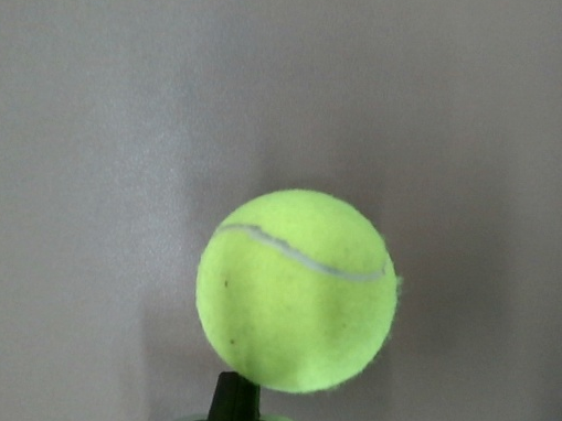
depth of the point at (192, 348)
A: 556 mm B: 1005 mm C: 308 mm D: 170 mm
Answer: D
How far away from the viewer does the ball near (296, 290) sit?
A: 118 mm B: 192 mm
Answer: A
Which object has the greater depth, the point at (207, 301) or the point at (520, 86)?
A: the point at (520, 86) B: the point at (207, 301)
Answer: A
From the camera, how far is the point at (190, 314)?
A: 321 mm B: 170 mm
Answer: B
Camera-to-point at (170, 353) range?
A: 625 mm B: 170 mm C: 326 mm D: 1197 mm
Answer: B
